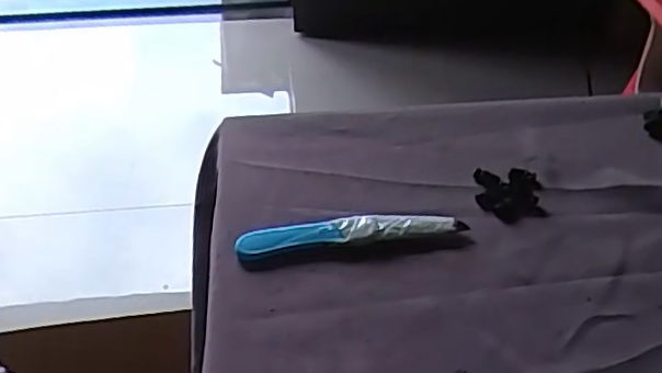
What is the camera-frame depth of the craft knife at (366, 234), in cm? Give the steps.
Edges: (234, 252), (460, 221)
True span parallel to the image plane: about 16.7 cm
Apparent span = sqrt((460 - 234)^2 + (252 - 221)^2) = 228 px
Focal length: about 680 px
Depth = focal length * true span / apparent span = 680 * 16.7 / 228 = 49.8 cm
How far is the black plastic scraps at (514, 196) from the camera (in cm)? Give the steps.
Edges: (474, 197), (538, 197)
True span parallel to the image plane: about 5.0 cm
Apparent span = 538 - 474 = 64 px
Depth = focal length * true span / apparent span = 680 * 5.0 / 64 = 53.1 cm
